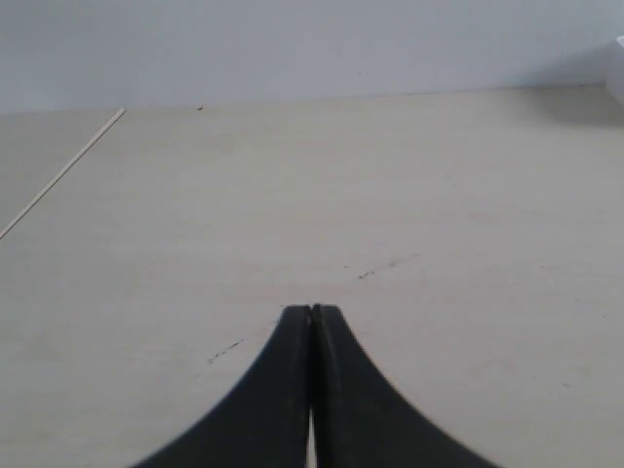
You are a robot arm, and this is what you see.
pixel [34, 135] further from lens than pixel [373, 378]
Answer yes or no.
yes
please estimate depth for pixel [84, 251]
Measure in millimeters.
approximately 436 mm
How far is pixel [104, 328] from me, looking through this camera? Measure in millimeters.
approximately 357 mm
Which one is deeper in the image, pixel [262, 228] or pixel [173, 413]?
pixel [262, 228]
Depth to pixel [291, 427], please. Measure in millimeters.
approximately 68 mm
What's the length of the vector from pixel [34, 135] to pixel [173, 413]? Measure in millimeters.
approximately 517 mm
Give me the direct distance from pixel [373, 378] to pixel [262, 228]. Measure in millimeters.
approximately 357 mm
